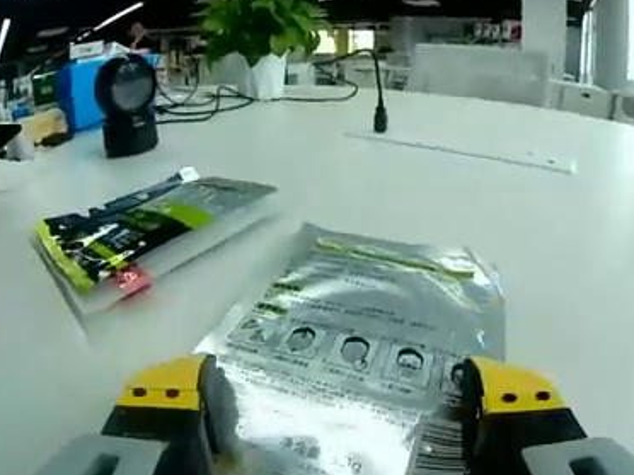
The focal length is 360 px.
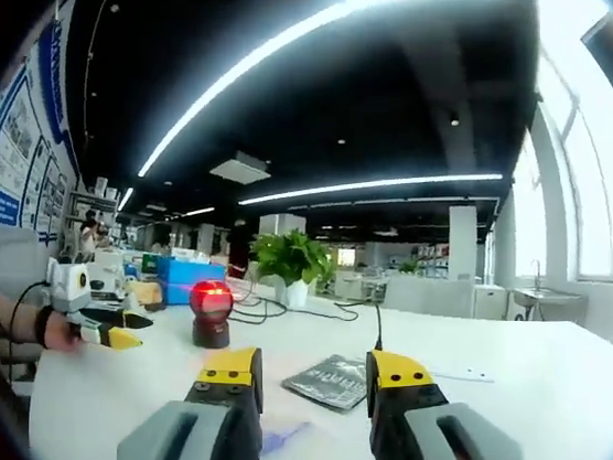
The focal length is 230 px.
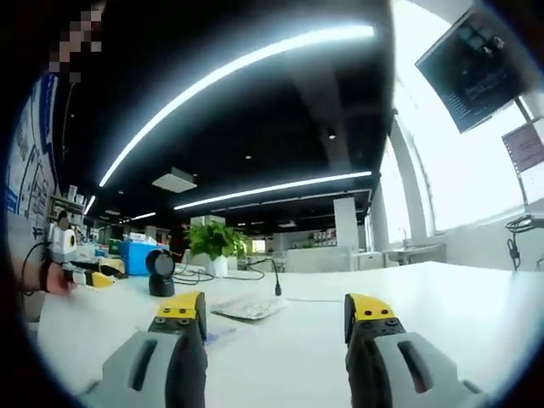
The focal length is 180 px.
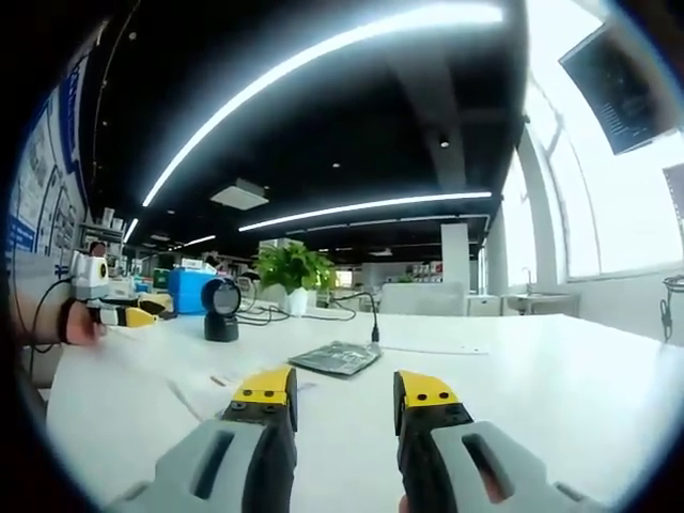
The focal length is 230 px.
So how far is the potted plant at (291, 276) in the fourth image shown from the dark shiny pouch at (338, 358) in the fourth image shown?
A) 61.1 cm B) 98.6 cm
A)
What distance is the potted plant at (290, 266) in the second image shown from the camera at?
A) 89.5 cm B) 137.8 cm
A)
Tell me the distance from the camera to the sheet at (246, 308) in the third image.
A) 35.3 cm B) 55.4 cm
A)
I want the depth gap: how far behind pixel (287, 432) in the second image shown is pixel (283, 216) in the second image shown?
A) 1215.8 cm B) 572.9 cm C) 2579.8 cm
B)
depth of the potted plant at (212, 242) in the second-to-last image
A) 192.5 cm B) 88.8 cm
B)
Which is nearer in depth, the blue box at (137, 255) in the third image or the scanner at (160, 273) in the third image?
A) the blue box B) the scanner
B)
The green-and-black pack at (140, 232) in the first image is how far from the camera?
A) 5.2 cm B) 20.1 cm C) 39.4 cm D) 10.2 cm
B)
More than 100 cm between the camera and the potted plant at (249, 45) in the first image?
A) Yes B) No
B)
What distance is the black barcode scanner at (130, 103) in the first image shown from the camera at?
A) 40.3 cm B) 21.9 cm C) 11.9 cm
A)
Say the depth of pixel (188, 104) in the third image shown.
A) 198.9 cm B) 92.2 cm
A)
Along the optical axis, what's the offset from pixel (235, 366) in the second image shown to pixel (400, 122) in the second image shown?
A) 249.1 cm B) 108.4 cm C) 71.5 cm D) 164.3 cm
A)
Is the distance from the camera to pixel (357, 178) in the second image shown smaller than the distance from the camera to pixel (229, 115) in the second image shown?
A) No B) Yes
A)
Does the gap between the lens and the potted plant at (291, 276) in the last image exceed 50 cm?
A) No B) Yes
B)
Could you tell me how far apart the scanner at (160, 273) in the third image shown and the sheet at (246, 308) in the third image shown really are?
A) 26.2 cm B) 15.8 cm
A)
